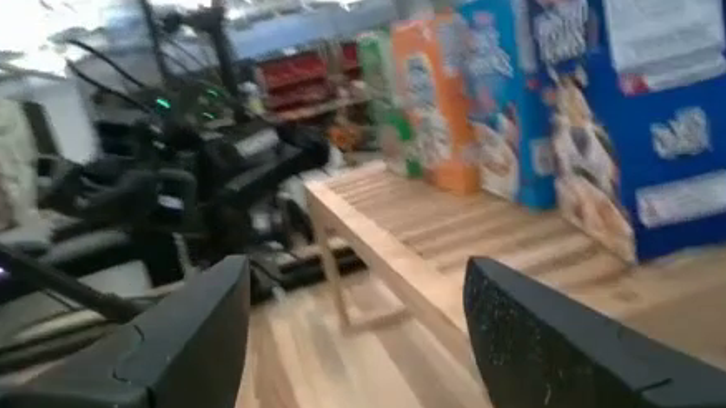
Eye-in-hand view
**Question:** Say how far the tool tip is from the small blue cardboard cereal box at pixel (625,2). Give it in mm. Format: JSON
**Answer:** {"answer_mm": 155}

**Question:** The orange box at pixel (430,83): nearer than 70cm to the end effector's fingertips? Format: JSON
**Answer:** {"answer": true}

